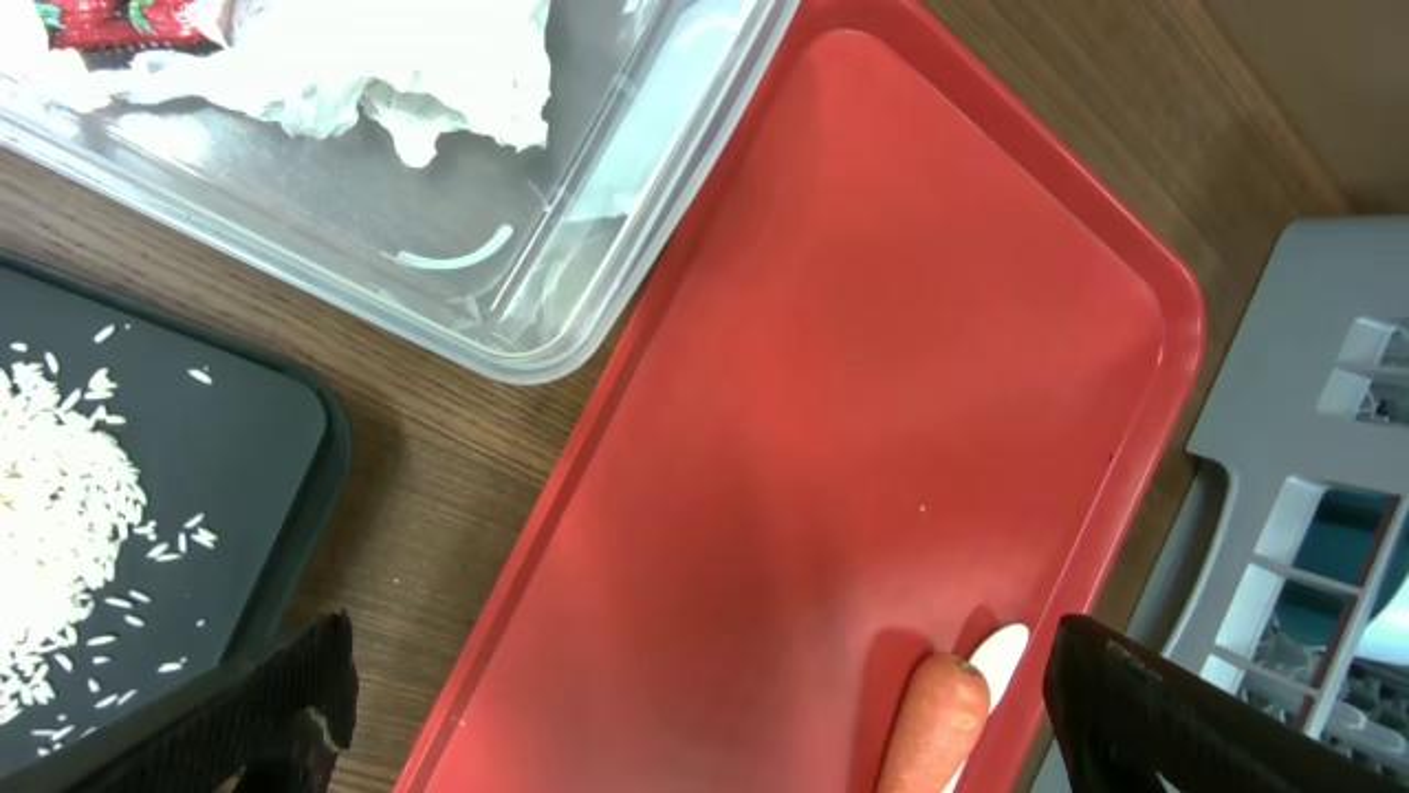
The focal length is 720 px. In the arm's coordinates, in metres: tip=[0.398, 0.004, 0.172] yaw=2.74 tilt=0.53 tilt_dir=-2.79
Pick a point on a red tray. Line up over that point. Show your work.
Red tray: pixel (848, 483)
Spot straight below the gripper: (506, 440)
Offset right in the picture ≈ 0.149 m
Offset up in the picture ≈ -0.027 m
Picture right, in the arm's axes = (cos(yaw), sin(yaw)) = (cos(2.74), sin(2.74)) = (-0.920, 0.391)
Picture up, in the arm's axes = (-sin(yaw), cos(yaw)) = (-0.391, -0.920)
Move = offset right · picture right + offset up · picture up = 0.149 · (-0.920, 0.391) + (-0.027) · (-0.391, -0.920) = (-0.127, 0.083) m
Goal = tip + move = (0.398, 0.004) + (-0.127, 0.083) = (0.271, 0.087) m
Length of the move = √((-0.127)² + 0.083²) = 0.152 m
Lined up already (within 0.02 m)? 0.152 ≥ 0.02, so no
